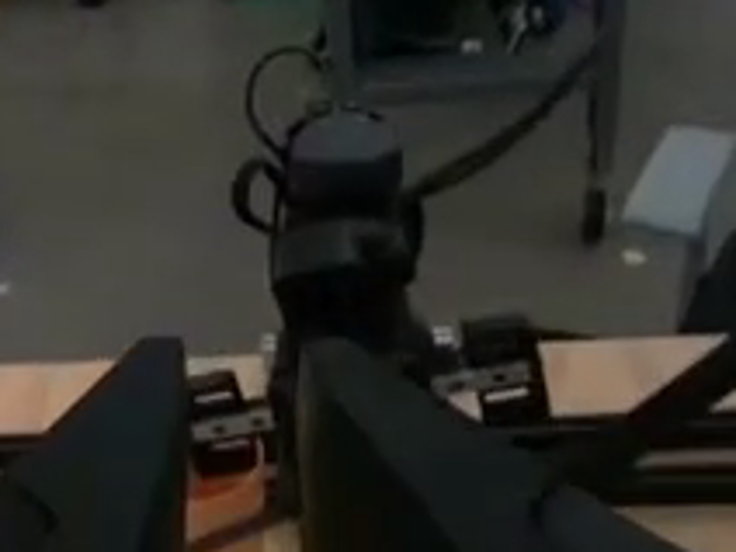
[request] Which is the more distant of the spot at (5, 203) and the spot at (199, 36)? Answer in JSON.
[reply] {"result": "spot at (199, 36)"}
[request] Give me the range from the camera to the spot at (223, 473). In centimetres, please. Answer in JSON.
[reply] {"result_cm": 60}
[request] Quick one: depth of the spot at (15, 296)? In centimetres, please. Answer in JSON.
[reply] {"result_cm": 264}
